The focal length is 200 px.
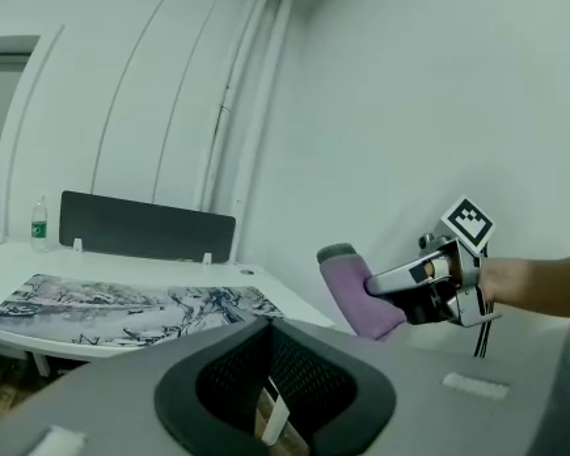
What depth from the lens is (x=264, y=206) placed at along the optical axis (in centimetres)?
112.3

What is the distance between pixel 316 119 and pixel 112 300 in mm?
1135

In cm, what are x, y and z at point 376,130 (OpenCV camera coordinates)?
(36.0, -37.4, 69.1)

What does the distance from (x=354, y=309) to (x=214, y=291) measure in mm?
558

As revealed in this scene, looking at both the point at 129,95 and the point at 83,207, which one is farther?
the point at 129,95

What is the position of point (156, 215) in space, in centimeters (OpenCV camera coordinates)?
(-55.7, -5.4, 75.6)

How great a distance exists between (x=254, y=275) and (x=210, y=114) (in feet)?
2.73

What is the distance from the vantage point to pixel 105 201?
0.63 metres

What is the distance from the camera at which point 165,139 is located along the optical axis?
82.5cm

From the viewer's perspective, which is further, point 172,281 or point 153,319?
point 172,281

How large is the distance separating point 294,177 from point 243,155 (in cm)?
29.8

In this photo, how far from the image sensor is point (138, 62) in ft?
2.14

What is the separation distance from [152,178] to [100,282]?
21.96 inches

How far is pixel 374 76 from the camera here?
709 millimetres

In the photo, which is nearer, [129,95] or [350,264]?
[350,264]

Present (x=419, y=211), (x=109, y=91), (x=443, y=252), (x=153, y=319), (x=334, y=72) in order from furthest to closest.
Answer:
1. (x=334, y=72)
2. (x=109, y=91)
3. (x=419, y=211)
4. (x=153, y=319)
5. (x=443, y=252)

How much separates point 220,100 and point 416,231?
102.4cm

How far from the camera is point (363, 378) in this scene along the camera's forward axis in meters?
0.06

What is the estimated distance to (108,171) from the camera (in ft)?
2.29

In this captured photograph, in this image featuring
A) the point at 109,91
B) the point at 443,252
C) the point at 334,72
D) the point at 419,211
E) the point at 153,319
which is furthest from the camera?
the point at 334,72

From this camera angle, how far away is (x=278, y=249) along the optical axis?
1027 millimetres

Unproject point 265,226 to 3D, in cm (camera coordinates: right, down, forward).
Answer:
(-11.4, -1.2, 114.5)

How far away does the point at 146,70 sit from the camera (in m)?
0.69
